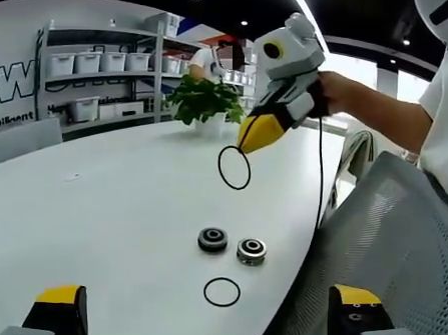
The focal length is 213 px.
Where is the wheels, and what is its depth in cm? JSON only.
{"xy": [211, 240], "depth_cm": 29.6}
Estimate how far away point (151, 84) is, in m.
2.76
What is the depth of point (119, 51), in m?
2.25
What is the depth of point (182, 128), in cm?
120.6
